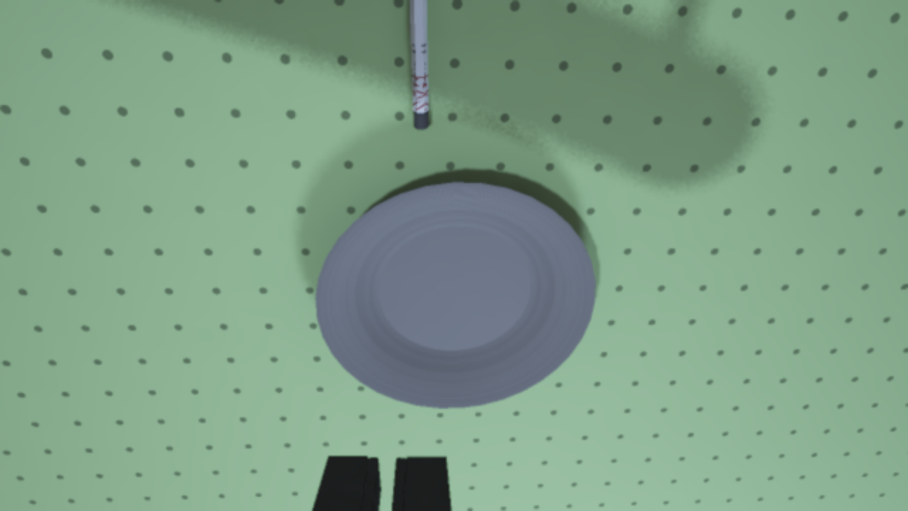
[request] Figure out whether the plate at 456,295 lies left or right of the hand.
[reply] right
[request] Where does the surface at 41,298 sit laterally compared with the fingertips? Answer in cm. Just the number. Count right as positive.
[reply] -26.2
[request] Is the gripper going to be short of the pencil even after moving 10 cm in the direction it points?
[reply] yes
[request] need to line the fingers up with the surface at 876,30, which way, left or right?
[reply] right
